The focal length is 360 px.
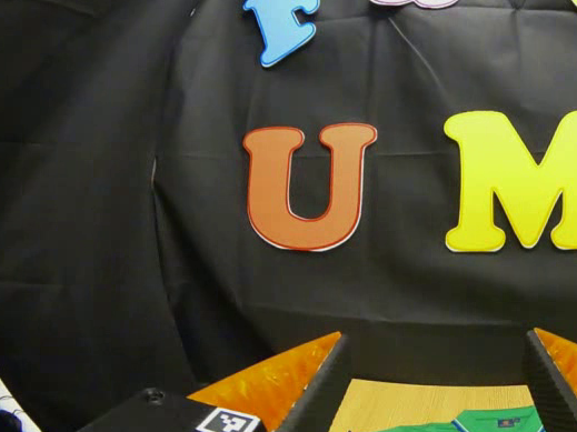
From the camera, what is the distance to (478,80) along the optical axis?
1.825ft

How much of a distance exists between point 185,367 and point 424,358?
61.9 centimetres

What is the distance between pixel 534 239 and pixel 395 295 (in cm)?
28.7

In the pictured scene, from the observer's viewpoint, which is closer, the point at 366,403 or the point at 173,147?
the point at 366,403

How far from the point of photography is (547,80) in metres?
0.489

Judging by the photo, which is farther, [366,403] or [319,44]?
[319,44]

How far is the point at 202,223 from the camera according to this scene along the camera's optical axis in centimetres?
82.8

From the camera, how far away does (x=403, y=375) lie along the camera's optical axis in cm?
64.4

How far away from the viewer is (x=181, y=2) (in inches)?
34.95

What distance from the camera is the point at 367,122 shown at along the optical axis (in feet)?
2.190

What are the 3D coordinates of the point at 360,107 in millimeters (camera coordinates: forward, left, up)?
(678, -135, 249)

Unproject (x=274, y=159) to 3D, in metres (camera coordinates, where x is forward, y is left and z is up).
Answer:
(0.758, 0.035, 0.134)

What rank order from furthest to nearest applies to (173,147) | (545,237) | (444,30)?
1. (173,147)
2. (444,30)
3. (545,237)

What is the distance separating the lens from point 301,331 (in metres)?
0.738

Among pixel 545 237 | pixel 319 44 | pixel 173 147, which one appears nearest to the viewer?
pixel 545 237

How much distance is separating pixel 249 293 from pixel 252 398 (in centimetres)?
70.3

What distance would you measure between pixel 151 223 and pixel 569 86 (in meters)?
1.002

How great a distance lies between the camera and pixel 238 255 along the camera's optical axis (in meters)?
0.799

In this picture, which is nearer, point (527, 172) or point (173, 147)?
point (527, 172)

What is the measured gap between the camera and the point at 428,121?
602 millimetres

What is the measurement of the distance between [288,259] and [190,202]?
289 mm

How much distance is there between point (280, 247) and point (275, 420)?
26.03 inches

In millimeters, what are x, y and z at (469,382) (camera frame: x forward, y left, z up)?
(577, -320, -395)
